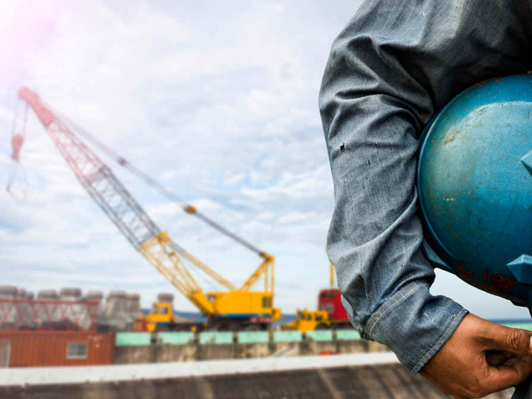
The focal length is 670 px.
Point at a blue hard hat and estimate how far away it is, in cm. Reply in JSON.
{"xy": [494, 187], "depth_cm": 64.5}
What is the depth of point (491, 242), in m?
0.657
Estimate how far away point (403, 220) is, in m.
0.664
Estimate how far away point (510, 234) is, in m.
0.645
